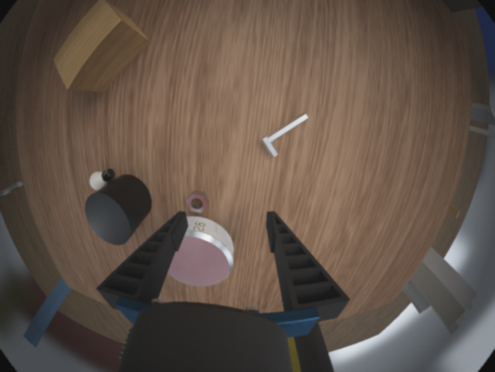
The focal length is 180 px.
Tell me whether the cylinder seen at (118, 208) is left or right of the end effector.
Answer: left
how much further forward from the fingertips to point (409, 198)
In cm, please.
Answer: 5.6
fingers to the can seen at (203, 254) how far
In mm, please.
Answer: 57
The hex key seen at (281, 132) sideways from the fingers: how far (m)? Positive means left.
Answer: -0.049
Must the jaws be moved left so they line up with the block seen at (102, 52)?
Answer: Yes
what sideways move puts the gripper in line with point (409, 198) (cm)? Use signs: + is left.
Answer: -27.0
